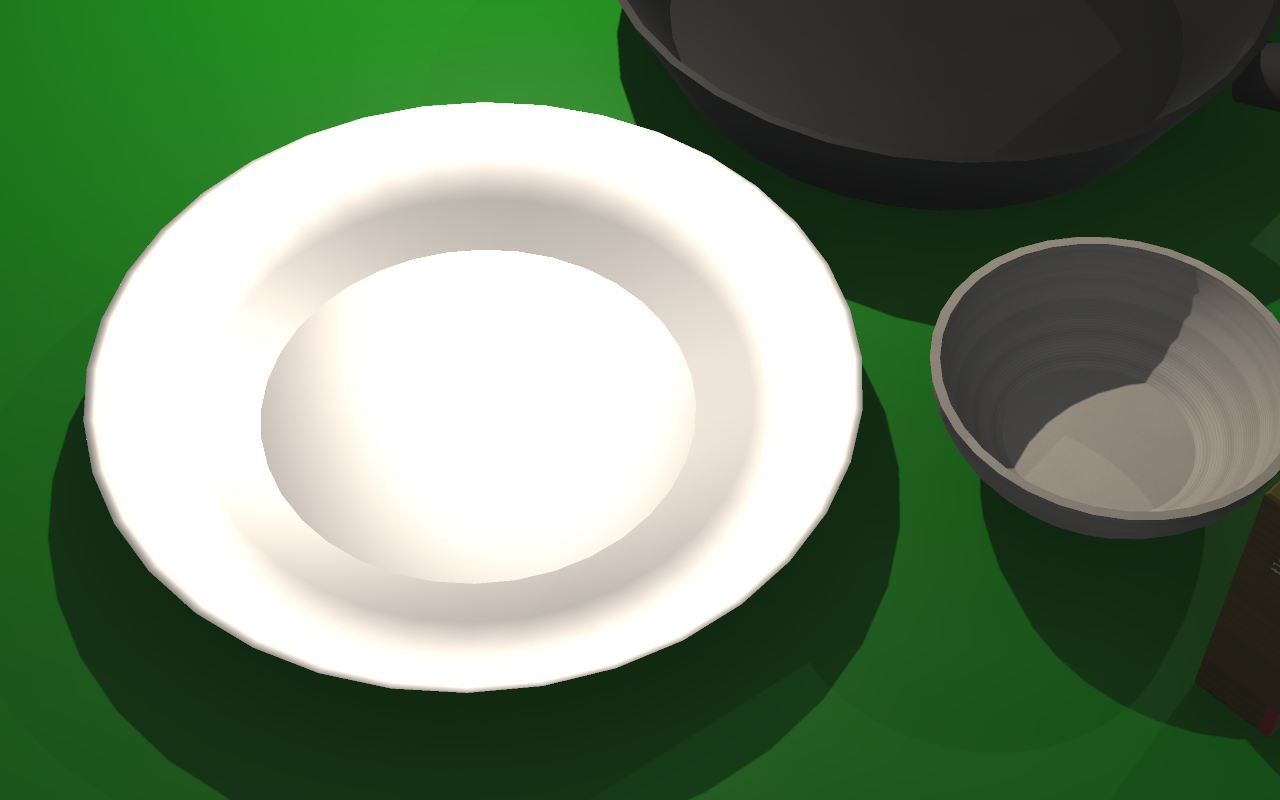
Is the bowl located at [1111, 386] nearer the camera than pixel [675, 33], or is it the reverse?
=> The bowl located at [1111, 386]
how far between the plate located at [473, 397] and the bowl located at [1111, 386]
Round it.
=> 20 cm
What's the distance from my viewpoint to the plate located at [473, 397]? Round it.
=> 67 cm
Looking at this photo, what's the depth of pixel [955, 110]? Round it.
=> 76 cm
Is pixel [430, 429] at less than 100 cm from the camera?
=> Yes
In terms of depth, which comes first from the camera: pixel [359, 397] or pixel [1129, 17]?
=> Pixel [359, 397]
